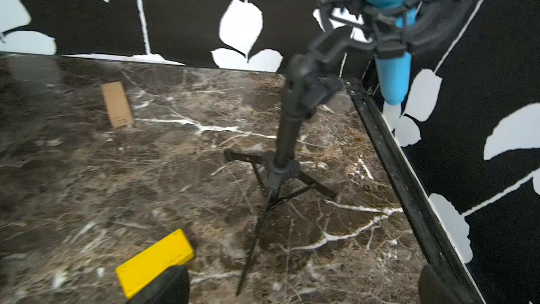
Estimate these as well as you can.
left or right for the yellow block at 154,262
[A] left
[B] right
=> A
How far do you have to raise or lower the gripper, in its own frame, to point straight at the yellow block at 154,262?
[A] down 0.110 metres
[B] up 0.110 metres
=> A
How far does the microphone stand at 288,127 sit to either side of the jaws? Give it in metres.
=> Left 0.011 metres
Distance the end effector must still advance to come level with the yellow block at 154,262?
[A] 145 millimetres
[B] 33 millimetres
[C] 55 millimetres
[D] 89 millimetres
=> D
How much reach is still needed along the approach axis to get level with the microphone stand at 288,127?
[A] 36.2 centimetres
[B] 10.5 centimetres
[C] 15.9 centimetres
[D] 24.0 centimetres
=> B
